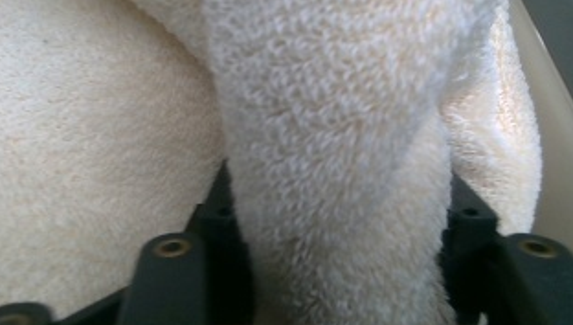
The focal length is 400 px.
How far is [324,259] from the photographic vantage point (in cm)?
7.2

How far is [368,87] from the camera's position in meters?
0.068

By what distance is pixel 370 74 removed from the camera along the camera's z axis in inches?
2.67

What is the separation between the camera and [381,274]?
7.2cm

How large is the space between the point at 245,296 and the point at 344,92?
0.044 m

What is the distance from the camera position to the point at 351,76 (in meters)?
0.067

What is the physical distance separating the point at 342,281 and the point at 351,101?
32 millimetres

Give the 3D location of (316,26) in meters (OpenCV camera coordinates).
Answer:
(0.005, -0.023, 0.067)

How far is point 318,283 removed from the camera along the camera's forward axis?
0.237 ft

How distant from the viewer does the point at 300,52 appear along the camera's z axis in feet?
0.221

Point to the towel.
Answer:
(333,215)

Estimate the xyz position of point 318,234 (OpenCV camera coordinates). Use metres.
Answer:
(0.006, 0.013, 0.071)

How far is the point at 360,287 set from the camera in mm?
72
